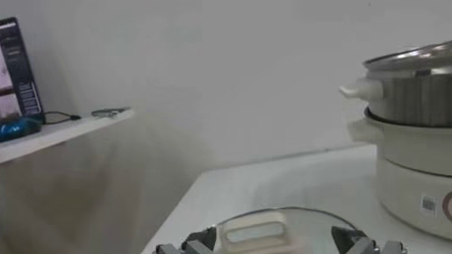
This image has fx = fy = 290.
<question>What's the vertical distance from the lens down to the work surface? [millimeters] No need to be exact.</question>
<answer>245 millimetres</answer>
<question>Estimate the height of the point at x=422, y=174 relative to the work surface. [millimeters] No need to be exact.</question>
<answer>86 millimetres</answer>
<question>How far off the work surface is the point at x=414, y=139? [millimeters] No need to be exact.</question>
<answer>129 millimetres</answer>
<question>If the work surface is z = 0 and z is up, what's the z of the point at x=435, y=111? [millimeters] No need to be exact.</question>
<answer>164 millimetres</answer>
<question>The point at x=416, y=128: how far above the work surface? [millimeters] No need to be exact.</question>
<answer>145 millimetres</answer>
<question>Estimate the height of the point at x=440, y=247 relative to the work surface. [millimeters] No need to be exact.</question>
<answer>0 millimetres</answer>
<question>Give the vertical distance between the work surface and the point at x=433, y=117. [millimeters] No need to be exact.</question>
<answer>157 millimetres</answer>
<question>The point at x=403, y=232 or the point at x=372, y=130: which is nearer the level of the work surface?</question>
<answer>the point at x=403, y=232</answer>
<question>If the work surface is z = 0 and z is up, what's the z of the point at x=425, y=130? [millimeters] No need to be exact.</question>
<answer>143 millimetres</answer>
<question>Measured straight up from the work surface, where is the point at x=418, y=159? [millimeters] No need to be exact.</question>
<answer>104 millimetres</answer>
